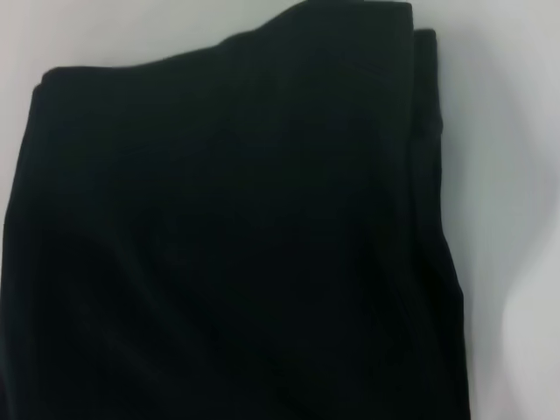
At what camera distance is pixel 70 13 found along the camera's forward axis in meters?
0.406

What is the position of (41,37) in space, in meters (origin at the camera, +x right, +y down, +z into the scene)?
(-0.188, -0.134, 0.412)

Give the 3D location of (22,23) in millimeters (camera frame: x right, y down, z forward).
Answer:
(-212, -151, 429)

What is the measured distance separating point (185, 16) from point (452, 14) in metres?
0.172

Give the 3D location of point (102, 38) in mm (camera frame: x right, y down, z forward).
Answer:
(-130, -123, 381)

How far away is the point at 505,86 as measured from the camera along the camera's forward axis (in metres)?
0.261

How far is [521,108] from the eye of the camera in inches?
10.04

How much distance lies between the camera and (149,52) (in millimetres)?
358

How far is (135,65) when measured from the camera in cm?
35.9

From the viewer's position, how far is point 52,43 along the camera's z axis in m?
0.404

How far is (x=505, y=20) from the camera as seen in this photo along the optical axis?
26.9 cm

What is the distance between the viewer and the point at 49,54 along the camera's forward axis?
0.400 metres

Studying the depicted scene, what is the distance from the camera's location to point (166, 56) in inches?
13.83
